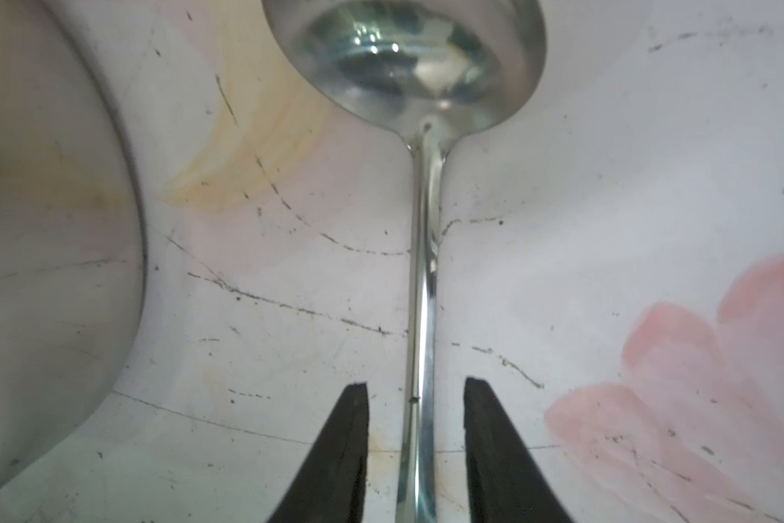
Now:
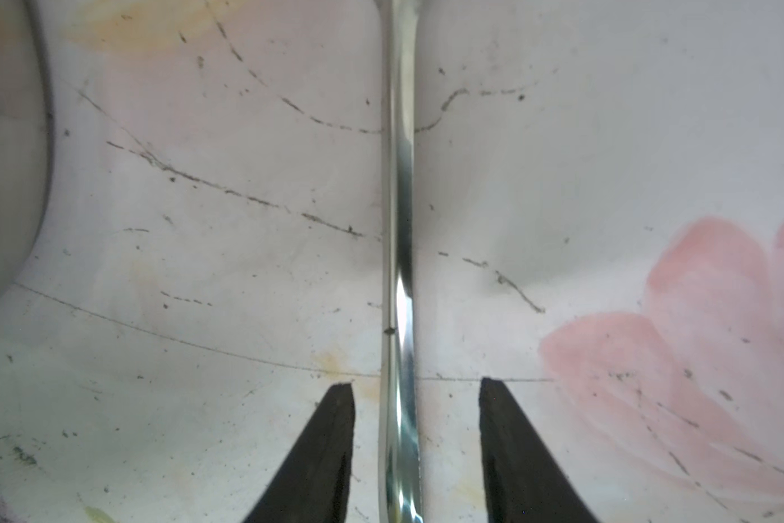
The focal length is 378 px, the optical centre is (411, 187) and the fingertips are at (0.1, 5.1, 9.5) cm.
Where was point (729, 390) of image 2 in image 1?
[709, 445]
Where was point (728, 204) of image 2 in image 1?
[674, 291]
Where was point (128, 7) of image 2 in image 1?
[206, 177]
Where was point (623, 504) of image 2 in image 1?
out of view
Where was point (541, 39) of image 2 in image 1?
[509, 182]
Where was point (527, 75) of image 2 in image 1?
[502, 207]
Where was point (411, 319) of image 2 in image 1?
[430, 390]
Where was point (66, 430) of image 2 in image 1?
[145, 518]
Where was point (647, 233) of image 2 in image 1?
[615, 318]
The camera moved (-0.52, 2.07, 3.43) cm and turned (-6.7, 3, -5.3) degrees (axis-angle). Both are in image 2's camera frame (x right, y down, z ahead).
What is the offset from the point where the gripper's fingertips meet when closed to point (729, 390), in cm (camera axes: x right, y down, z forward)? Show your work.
Match in image 1: (709, 445)
Lens distortion: small
Without the rotation = (709, 445) rotated by (6.7, -3, 5.3) degrees = (639, 399)
Shift in x = 639 - 729 = -90 px
Pixels from centre = 639 - 411 = 228 px
Depth = (focal length * move right - pixels from centre * move ahead) / shift = (378 * (-0.52) - 228 * 3.43) / (-90) = (-196.56 - 782.04) / (-90) = -978.6 / (-90) = 10.9 cm
Right of the camera: about 9.2 cm
Down from the camera: about 5.5 cm
From the fingertips = (right, down, depth) - fingertips = (9.2, 5.5, 10.9) - (0.1, 5.1, 9.5) = (9.1, 0.4, 1.4) cm
Between the fingers? no
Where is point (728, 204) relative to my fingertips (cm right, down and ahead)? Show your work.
Match in image 1: (674, 291)
Lens distortion: small
Without the rotation = (674, 291) rotated by (6.7, -3, 5.3) degrees = (631, 264)
Shift in x = 631 - 728 = -97 px
Pixels from centre = 631 - 411 = 220 px
Depth = (focal length * move right - pixels from centre * move ahead) / shift = (378 * (-0.52) - 220 * 3.43) / (-97) = (-196.56 - 754.6) / (-97) = -951.16 / (-97) = 9.8 cm
Right of the camera = (x - centre x) * depth / focal length = (728 - 411) * 9.8 / 378 = 8.2 cm
Down from the camera = (y - centre y) * depth / focal length = (204 - 187) * 9.8 / 378 = 0.4 cm
From the fingertips = (right, down, depth) - fingertips = (8.2, 0.4, 9.8) - (0.1, 5.1, 9.5) = (8.1, -4.7, 0.3) cm
Between the fingers? no
